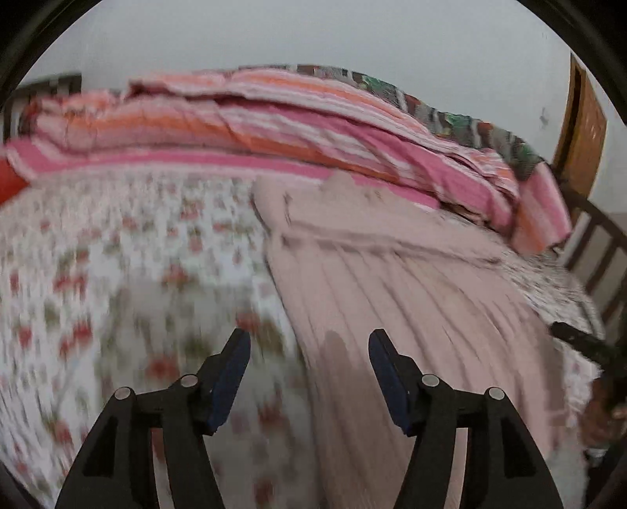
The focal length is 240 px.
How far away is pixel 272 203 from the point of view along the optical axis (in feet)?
0.868

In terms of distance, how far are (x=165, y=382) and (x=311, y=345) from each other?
3.53 inches

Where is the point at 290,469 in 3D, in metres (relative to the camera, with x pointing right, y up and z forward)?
(-0.010, -0.097, 0.089)

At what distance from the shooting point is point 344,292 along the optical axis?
0.190 meters

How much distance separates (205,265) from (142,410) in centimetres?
13.4

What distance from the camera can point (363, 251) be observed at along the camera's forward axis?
0.821ft

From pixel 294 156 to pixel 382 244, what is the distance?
0.290 metres

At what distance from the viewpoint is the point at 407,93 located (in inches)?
20.96

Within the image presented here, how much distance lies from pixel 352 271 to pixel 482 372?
0.150 metres

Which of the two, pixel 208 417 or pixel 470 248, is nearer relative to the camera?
pixel 208 417

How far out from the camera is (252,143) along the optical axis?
40.4cm

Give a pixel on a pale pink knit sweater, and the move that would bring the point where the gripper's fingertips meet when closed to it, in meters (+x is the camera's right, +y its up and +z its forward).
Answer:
[392, 282], offset (0.077, 0.025, 0.085)

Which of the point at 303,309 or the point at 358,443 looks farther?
the point at 303,309

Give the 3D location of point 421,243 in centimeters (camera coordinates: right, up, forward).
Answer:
(13.7, 3.5, 27.1)

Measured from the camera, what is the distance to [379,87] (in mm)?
480

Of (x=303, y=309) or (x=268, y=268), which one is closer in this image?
(x=303, y=309)

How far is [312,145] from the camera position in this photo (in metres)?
0.418

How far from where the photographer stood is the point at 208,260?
0.601 feet
